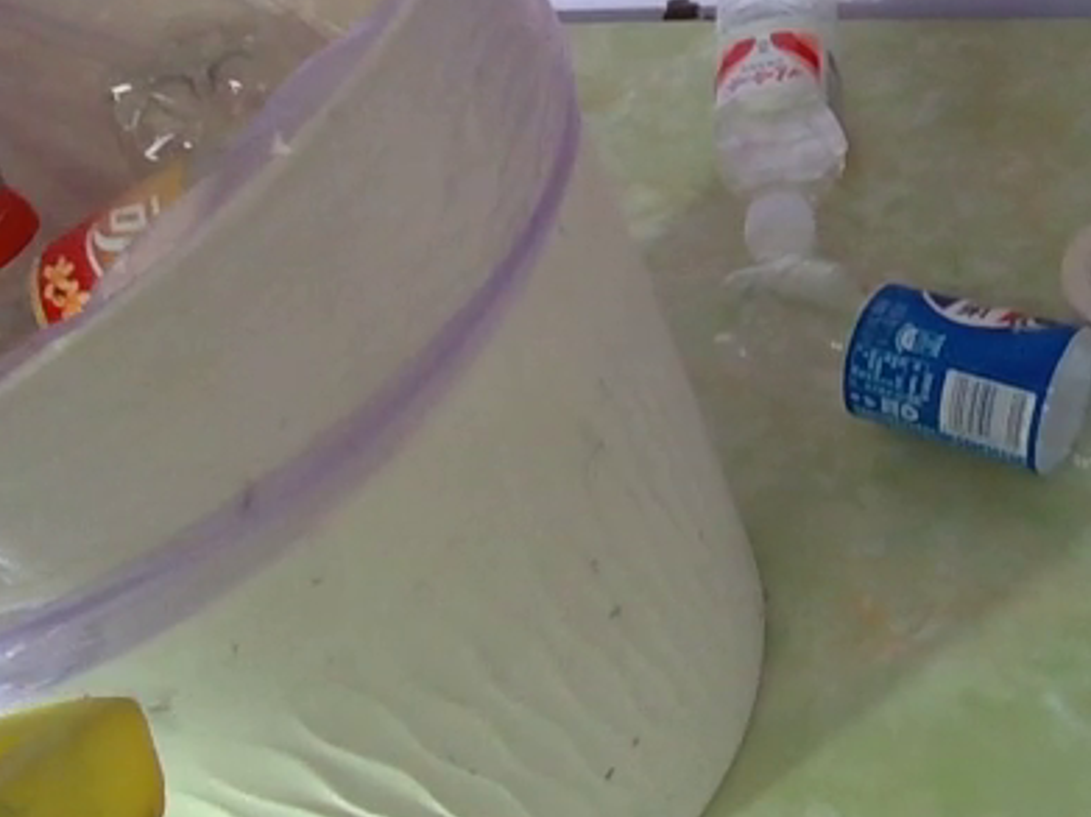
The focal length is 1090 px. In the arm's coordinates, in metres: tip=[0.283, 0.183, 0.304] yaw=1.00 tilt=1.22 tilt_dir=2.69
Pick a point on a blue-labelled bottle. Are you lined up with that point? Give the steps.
Blue-labelled bottle: pixel (975, 377)
Where the gripper would land if lowered straight down: below the picture
Error right in the picture ≈ 0.034 m
Error up in the picture ≈ 0.212 m
Picture right, in the arm's axes = (cos(yaw), sin(yaw)) = (cos(1.00), sin(1.00)) = (0.540, 0.841)
Picture up, in the arm's axes = (-sin(yaw), cos(yaw)) = (-0.841, 0.540)
Move = error right * picture right + error up * picture up = 0.034 * (0.540, 0.841) + 0.212 * (-0.841, 0.540) = (-0.160, 0.143) m
Target = tip + move = (0.283, 0.183) + (-0.160, 0.143) = (0.123, 0.326) m
Length of the move = sqrt((-0.160)^2 + 0.143^2) = 0.215 m
Lined up (within 0.02 m)? 0.215 >= 0.02, so no
